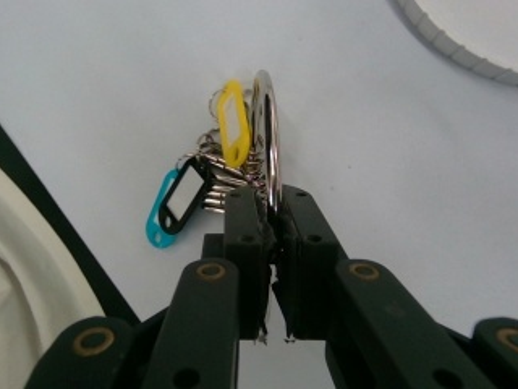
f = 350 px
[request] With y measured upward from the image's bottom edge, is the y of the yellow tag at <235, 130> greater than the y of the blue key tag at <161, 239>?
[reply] yes
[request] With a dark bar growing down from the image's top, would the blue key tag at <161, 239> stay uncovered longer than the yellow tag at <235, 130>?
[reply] yes
